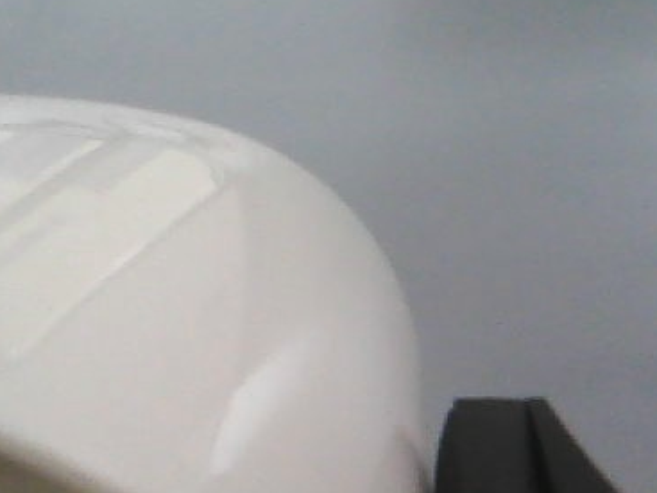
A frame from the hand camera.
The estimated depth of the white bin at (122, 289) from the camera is 0.09 metres.
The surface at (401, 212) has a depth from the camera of 1.42 metres.
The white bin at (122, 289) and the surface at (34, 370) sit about 0.01 metres from each other.
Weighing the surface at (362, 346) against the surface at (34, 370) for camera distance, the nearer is the surface at (34, 370).
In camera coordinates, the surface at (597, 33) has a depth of 1.58 metres.
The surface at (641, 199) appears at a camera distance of 1.32 metres.
